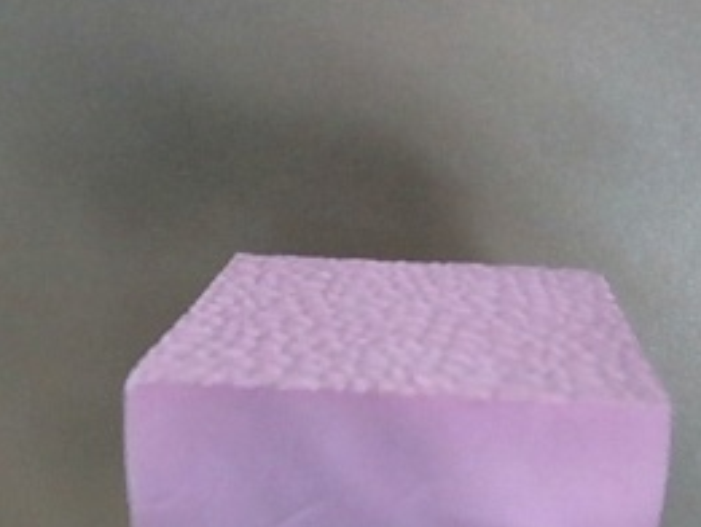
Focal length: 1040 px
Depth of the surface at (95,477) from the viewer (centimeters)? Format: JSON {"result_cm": 26.6}
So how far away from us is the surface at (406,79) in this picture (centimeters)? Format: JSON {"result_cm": 24.3}
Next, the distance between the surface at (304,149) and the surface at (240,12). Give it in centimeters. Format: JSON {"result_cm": 3.6}
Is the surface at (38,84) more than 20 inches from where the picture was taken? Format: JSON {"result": false}
